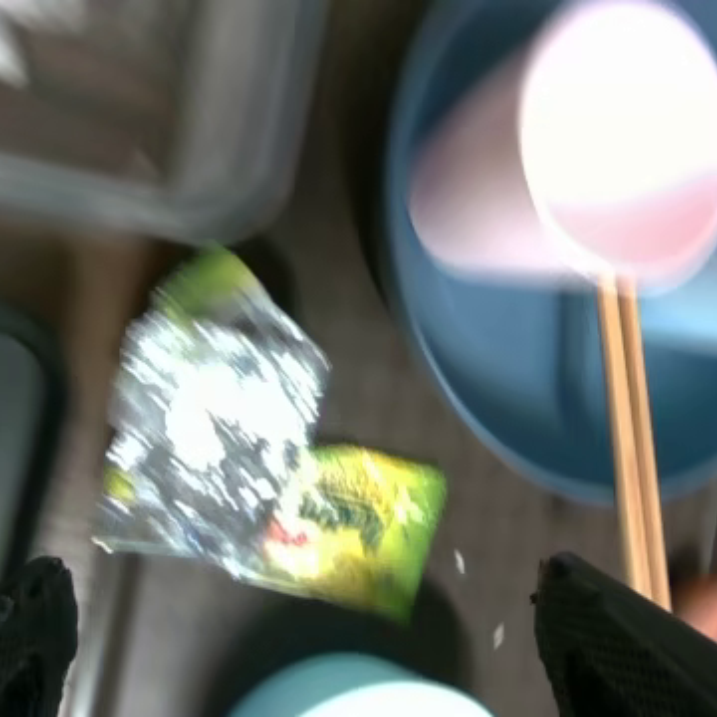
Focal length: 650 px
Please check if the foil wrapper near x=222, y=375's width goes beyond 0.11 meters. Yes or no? No.
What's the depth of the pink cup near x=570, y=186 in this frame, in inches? It's 7.1 inches away.
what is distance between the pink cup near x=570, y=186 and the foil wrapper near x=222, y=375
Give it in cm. About 11.4 centimeters apart.
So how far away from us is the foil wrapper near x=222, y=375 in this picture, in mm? Depth: 198 millimeters.
